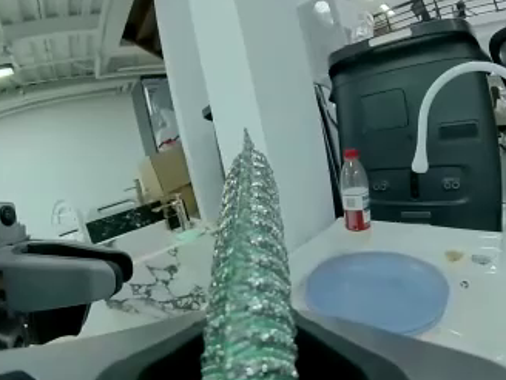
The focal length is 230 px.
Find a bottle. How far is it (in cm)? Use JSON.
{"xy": [354, 186], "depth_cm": 50.8}
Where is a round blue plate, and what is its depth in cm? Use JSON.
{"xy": [395, 292], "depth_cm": 36.9}
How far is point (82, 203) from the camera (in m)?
3.055
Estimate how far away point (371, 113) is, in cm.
71.5
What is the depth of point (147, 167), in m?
1.543
